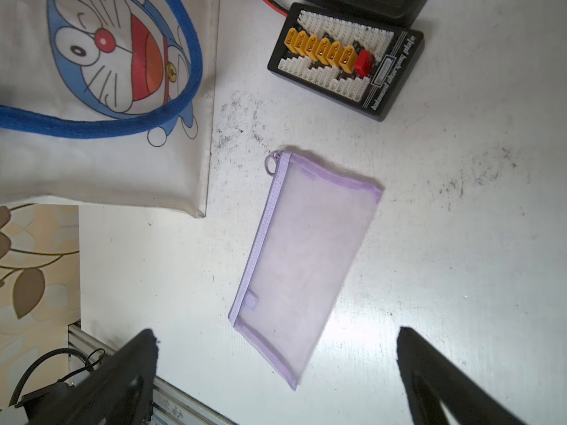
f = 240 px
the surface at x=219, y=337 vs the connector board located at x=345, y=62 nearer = connector board located at x=345, y=62
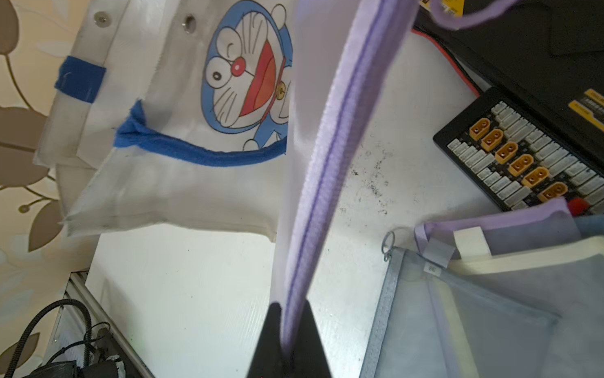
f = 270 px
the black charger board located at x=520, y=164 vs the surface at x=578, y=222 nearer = surface at x=578, y=222
